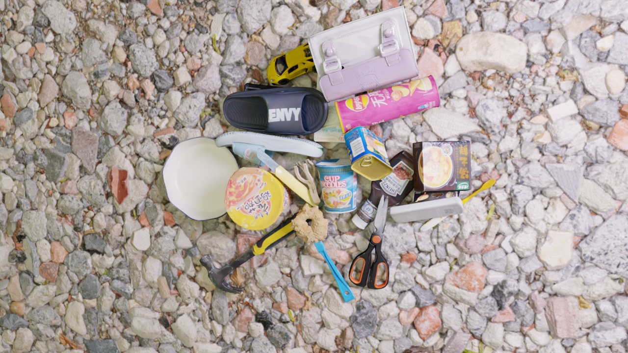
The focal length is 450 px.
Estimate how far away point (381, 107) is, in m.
0.912
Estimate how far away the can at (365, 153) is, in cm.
95.0
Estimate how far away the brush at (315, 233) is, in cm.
102.8
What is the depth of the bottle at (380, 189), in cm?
99.2
